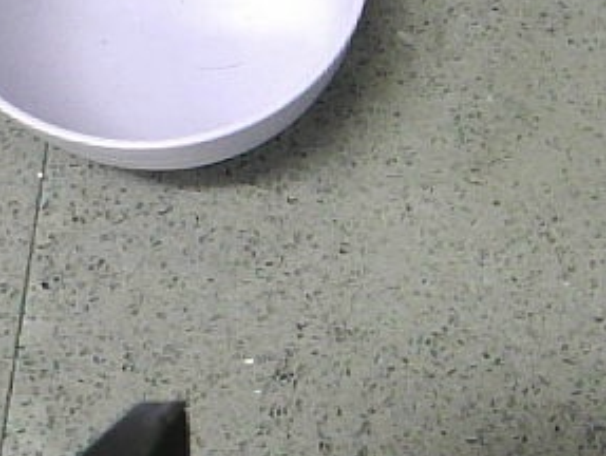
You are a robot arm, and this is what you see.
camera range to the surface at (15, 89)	33.7 cm
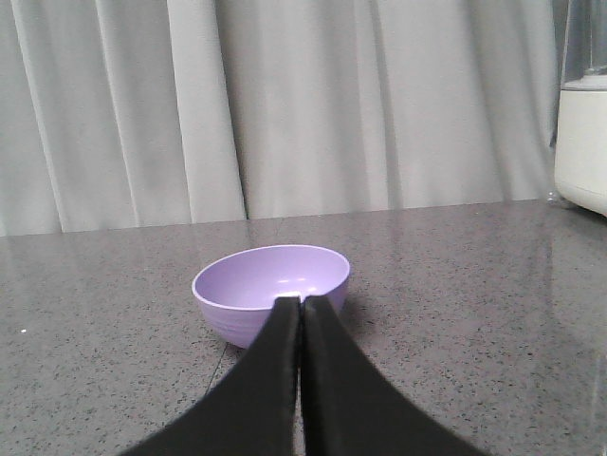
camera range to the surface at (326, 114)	74.0 cm
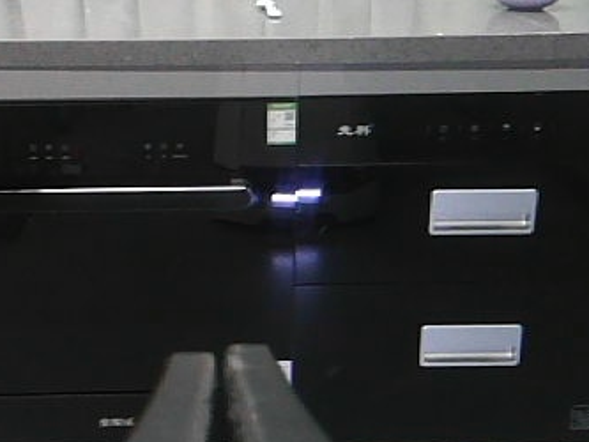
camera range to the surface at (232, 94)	129.1 cm
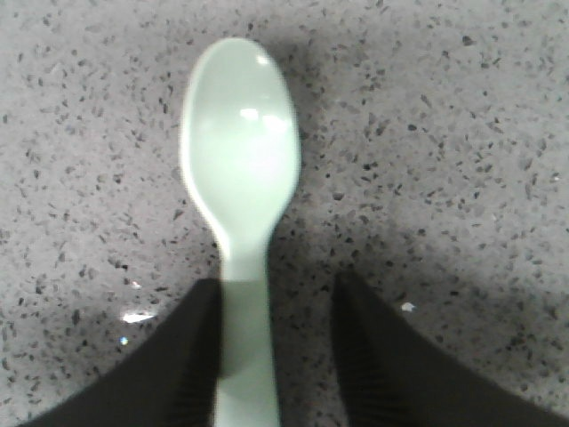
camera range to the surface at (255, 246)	11.9 cm
